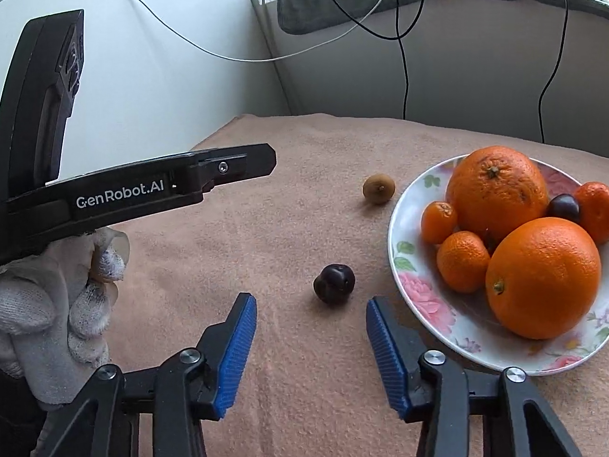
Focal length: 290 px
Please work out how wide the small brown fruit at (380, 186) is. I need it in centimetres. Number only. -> 2.7
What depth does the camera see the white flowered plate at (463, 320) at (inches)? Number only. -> 5.3
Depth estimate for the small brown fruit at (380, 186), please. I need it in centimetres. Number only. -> 22.9
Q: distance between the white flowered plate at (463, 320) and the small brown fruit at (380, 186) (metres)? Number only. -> 0.129
